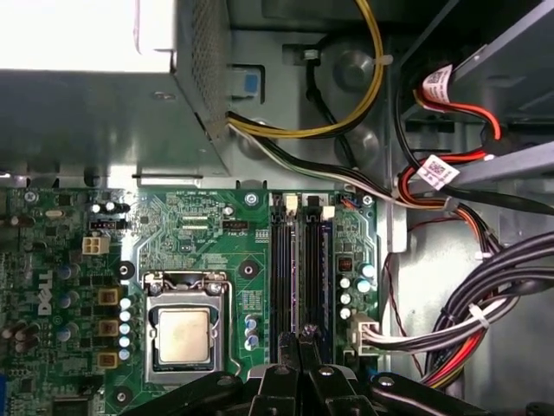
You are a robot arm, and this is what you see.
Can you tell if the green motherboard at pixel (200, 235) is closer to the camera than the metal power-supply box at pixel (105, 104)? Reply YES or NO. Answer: NO
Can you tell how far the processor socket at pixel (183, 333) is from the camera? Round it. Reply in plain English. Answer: Approximately 20 cm.
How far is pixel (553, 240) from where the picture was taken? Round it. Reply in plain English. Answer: About 15 cm from the camera.
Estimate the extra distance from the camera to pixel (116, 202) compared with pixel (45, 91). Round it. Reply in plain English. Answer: by 13 cm
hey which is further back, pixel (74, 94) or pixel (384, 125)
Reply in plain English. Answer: I'd go with pixel (384, 125).
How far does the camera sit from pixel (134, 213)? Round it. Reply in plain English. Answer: That's 21 cm.
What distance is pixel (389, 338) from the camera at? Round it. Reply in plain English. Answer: 18 cm.
